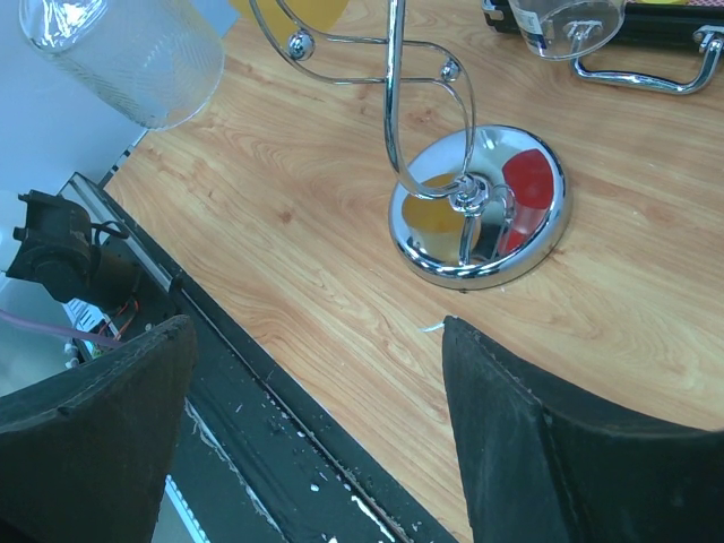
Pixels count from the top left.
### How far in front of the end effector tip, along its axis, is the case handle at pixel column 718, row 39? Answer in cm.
approx. 25.6 centimetres

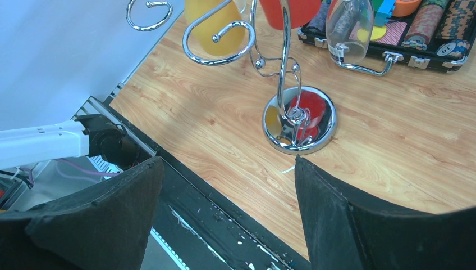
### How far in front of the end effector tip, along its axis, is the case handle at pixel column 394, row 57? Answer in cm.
approx. 30.3 centimetres

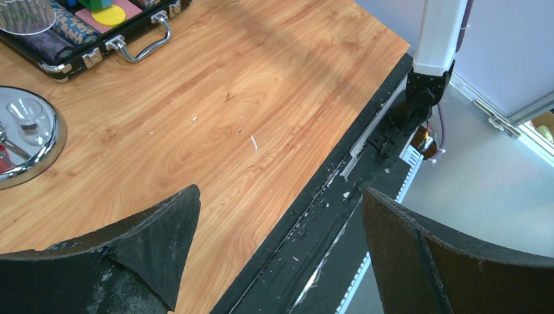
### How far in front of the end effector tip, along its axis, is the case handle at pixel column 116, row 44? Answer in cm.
approx. 33.9 centimetres

